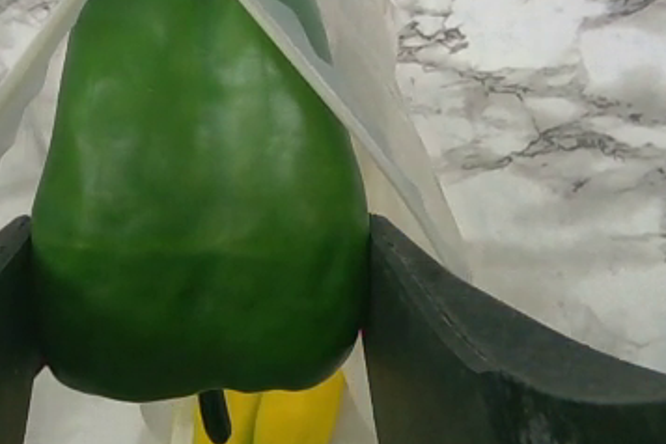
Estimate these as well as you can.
Question: Which way to the yellow banana at x=295, y=420 from the tool tip, left or right? Tell me briefly.
Answer: Going by the photo, right.

Question: Estimate the distance from the camera to the yellow banana at x=295, y=420. (Unit: cm) Tell me briefly.
Answer: Roughly 30.6 cm from the viewpoint.

